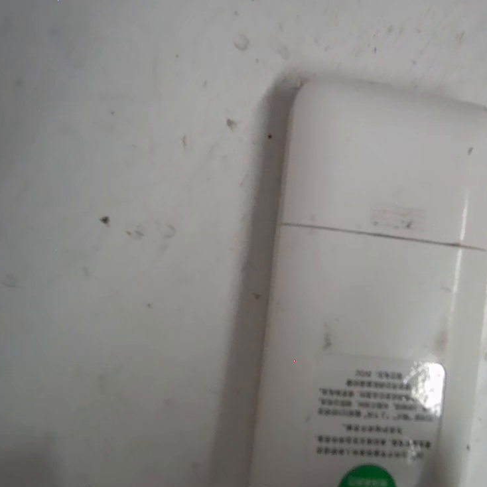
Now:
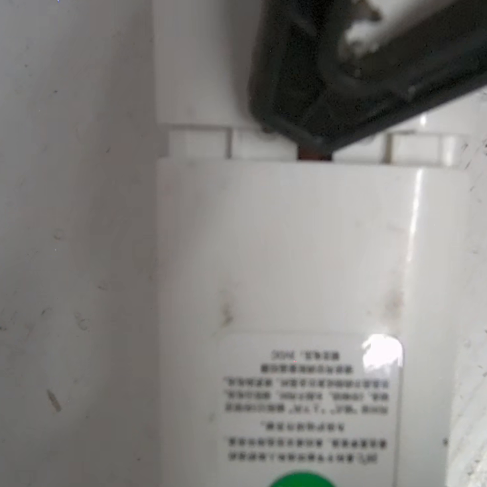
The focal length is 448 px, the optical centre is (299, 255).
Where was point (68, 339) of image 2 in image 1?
out of view
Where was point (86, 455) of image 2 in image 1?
out of view
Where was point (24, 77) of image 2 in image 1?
out of view
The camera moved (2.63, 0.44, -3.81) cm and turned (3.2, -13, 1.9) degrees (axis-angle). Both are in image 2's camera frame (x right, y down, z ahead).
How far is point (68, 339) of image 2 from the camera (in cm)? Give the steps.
Match in image 1: out of view, so can't triangulate
Estimated depth ≈ 16.3 cm
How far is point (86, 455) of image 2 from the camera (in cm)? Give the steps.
Match in image 1: out of view, so can't triangulate
Estimated depth ≈ 16.0 cm
